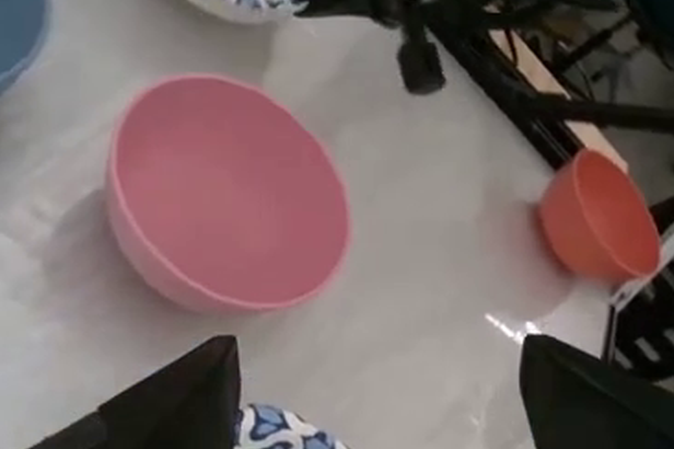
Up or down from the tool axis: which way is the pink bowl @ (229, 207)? You'd move down.
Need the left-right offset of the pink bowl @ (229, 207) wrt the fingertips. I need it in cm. From here, 7.7 cm to the left.
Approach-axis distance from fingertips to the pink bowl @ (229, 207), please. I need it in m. About 0.299 m, forward only.
